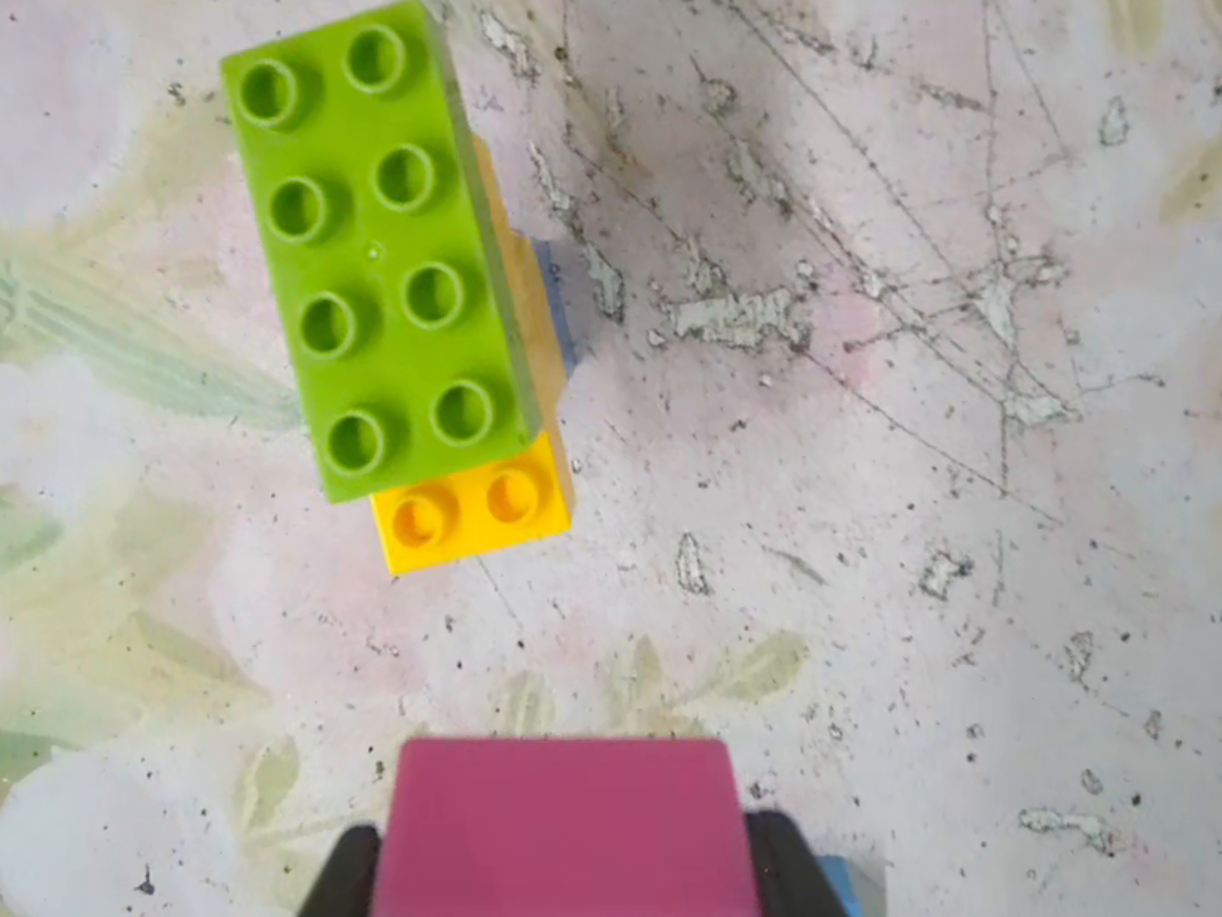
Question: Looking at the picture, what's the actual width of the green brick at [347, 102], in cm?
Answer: Measured across, the green brick at [347, 102] comes to 3.3 cm.

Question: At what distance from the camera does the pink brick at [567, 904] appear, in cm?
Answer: The pink brick at [567, 904] appears at a camera distance of 7.9 cm.

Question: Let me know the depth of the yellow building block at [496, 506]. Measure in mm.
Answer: In camera coordinates, the yellow building block at [496, 506] has a depth of 165 mm.

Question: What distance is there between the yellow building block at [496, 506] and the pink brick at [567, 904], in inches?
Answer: The segment joining the yellow building block at [496, 506] and the pink brick at [567, 904] has a length of 3.4 in.

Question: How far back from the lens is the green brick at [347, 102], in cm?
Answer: From the lens, the green brick at [347, 102] is about 14.7 cm away.

